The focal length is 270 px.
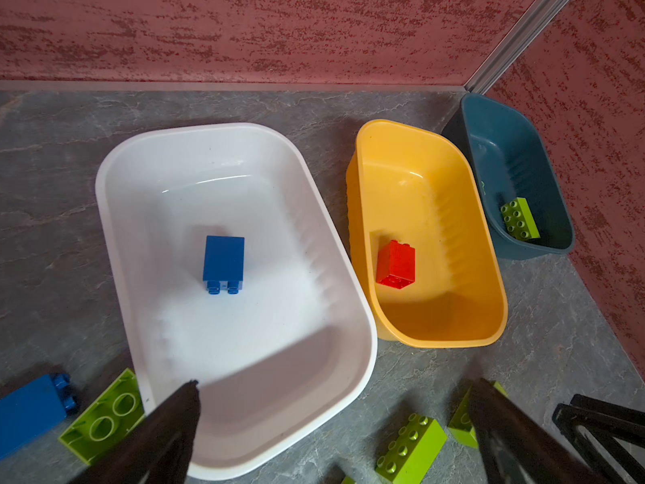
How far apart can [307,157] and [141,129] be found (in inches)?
7.18

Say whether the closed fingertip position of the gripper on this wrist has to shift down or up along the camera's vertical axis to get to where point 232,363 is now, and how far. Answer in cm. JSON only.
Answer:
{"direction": "down", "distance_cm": 4.9}

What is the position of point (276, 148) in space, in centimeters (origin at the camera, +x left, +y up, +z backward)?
(4.6, 8.8, -27.6)

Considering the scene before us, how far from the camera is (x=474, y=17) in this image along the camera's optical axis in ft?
1.42

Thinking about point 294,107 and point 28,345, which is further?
point 294,107

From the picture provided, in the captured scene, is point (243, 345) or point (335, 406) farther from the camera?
point (243, 345)

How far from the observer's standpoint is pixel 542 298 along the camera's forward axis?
394mm

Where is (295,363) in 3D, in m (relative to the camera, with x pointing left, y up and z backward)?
(0.024, -0.106, -0.256)

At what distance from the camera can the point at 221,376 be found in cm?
23.6

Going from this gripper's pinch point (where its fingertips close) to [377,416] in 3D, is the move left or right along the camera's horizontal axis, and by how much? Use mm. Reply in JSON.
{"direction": "right", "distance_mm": 50}

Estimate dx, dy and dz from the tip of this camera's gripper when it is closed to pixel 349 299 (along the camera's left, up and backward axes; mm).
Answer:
(-21, 2, -150)

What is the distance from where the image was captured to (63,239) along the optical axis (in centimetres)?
24.2

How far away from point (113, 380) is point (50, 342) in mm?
53

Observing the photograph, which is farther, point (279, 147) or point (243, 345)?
point (279, 147)

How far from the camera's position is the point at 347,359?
0.805 feet

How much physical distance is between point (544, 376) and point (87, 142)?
58.3 centimetres

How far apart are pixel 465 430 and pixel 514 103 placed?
57.9 cm

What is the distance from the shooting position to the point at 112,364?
22.1 cm

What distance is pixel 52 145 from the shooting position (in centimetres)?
26.7

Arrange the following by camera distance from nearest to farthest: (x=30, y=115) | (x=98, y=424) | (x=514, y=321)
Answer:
(x=98, y=424)
(x=30, y=115)
(x=514, y=321)

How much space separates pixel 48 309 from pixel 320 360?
0.22m

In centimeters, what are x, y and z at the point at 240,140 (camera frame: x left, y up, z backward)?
(7.9, 9.2, -26.9)

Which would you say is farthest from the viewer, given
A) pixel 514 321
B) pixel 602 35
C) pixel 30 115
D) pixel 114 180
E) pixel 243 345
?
pixel 602 35

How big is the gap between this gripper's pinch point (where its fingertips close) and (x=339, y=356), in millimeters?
174

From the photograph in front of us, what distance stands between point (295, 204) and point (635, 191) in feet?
1.79

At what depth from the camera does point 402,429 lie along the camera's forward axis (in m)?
0.26

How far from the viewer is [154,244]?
0.26 metres
